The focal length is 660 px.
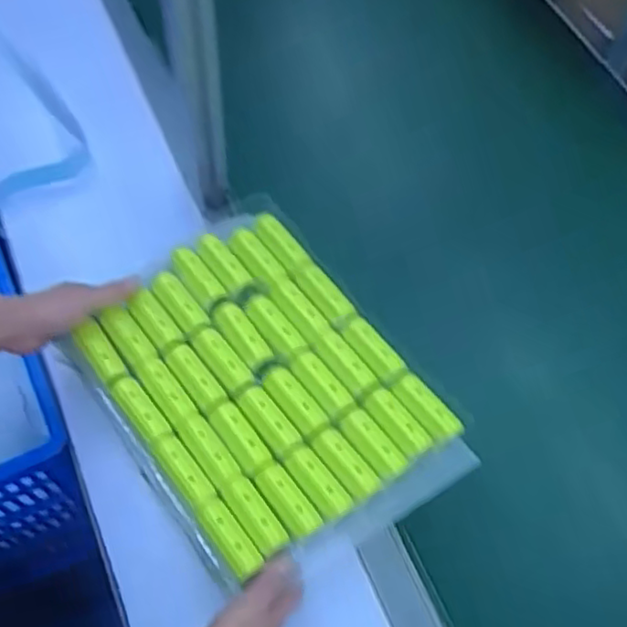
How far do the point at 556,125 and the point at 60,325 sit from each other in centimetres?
113.9

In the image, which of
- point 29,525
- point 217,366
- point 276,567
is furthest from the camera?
point 29,525

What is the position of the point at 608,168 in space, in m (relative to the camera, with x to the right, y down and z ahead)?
(0.512, -0.243, 1.242)

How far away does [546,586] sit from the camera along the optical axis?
0.989 m

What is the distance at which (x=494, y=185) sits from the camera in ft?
4.977

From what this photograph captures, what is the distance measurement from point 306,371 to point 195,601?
0.875 feet

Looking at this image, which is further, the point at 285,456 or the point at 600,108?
the point at 600,108

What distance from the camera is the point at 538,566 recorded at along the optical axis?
1.005m

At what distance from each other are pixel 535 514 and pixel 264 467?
61.8 cm

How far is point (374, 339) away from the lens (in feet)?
2.231

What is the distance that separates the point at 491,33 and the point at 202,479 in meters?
1.251

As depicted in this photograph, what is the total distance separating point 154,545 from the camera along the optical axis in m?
0.679

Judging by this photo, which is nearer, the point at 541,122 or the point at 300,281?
the point at 300,281

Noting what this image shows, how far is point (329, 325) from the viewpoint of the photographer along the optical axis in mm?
683

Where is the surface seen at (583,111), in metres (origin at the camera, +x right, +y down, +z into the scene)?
(0.513, -0.376, 1.373)

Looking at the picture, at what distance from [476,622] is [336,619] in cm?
39.7

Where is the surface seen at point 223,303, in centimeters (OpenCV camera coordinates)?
(-9.6, -0.6, 69.2)

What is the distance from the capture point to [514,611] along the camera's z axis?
3.202 ft

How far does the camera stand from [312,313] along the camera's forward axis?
0.688 m

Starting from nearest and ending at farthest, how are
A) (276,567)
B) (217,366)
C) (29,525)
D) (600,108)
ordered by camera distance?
(276,567) < (217,366) < (29,525) < (600,108)

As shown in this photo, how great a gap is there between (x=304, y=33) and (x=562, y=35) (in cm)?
54.3

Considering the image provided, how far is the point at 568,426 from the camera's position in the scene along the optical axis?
1.070m
